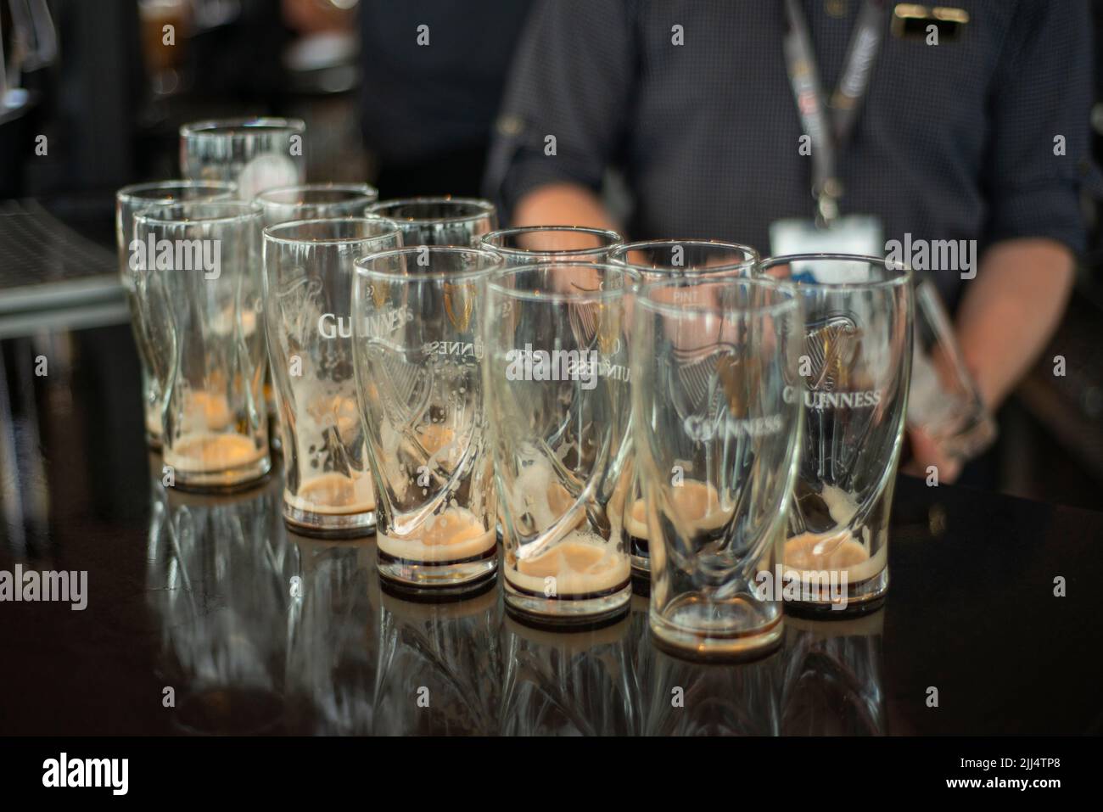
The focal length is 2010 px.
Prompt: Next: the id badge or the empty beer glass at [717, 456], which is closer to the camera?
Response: empty beer glass

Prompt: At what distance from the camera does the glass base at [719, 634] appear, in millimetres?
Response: 934

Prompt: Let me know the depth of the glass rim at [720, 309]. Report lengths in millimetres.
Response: 902

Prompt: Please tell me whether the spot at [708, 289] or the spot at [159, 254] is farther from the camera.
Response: spot at [159, 254]

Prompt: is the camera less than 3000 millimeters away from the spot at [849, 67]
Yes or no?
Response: yes

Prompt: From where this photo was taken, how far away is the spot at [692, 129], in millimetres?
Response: 1630

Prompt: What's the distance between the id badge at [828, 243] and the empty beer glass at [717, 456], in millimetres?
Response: 700

